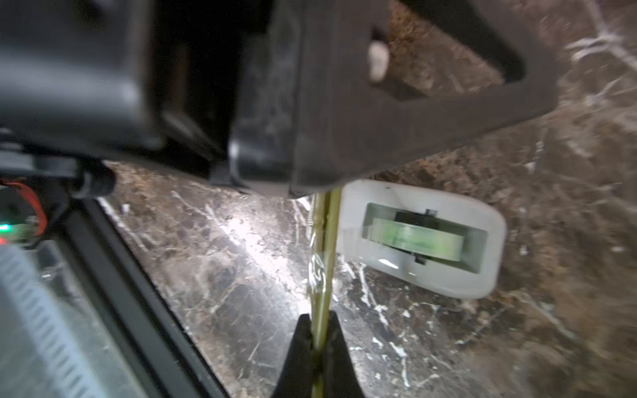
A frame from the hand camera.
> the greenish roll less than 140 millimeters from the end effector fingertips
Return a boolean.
True
